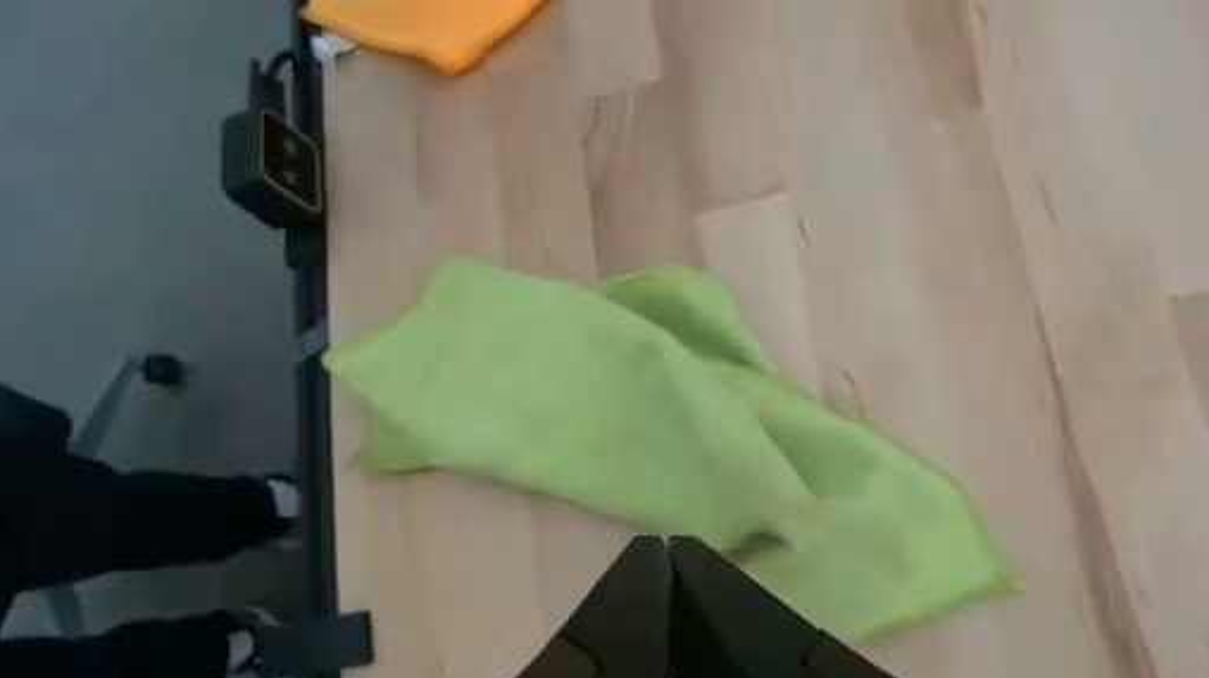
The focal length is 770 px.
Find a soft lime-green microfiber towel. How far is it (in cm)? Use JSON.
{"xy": [603, 396], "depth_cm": 32.7}
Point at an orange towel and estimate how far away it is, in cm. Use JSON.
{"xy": [446, 36], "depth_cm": 41.4}
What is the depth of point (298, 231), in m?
0.422
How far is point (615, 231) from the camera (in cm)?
37.8
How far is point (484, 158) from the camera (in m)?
0.407
